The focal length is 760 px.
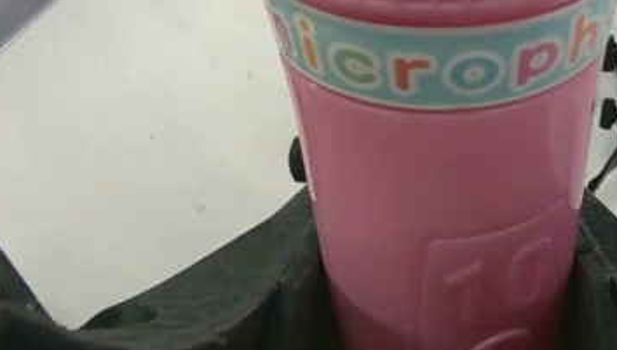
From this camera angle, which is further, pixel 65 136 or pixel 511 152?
pixel 65 136

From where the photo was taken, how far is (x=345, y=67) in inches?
2.70

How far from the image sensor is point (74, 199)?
0.696 meters

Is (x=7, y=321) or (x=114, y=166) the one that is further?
(x=114, y=166)

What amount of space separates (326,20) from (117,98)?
677 mm

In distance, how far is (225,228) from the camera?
0.632 meters

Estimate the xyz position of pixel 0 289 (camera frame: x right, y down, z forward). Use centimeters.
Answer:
(-24.4, 9.0, 69.4)

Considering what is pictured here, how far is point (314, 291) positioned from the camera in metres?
0.103

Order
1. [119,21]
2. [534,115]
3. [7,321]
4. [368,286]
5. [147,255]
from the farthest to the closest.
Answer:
[119,21] → [147,255] → [368,286] → [534,115] → [7,321]

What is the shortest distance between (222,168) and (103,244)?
0.369ft

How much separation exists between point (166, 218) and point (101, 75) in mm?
165

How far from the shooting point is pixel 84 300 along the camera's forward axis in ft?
2.156

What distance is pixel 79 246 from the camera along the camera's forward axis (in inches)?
26.65

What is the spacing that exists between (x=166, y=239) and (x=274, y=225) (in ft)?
1.806

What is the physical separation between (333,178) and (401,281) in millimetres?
15

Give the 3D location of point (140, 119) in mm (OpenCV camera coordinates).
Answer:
(-142, -51, 701)

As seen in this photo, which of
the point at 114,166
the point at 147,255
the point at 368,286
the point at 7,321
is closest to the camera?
the point at 7,321

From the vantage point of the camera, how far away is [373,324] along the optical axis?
0.315 feet

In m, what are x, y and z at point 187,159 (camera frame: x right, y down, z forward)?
(-0.097, -0.015, 0.669)

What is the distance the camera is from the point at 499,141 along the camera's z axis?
0.072 metres

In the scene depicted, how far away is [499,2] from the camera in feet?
0.197

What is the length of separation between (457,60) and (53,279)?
0.653m

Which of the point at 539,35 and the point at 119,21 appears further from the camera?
the point at 119,21
